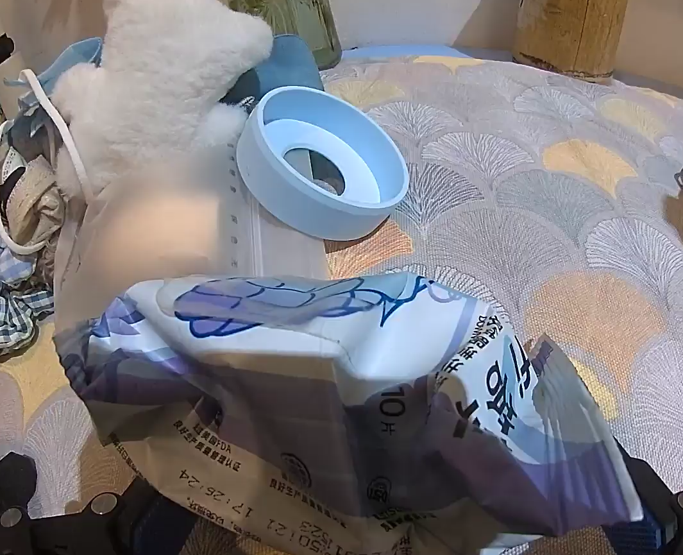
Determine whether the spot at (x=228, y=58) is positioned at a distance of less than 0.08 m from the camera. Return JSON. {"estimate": false}
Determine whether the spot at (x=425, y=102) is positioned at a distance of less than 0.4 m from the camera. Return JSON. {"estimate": true}
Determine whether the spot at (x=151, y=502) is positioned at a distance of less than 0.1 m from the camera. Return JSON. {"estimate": true}
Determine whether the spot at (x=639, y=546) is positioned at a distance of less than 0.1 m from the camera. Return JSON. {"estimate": true}
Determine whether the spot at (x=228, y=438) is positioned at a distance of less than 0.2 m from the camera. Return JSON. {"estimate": true}
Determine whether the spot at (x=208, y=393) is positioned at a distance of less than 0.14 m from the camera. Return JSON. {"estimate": true}
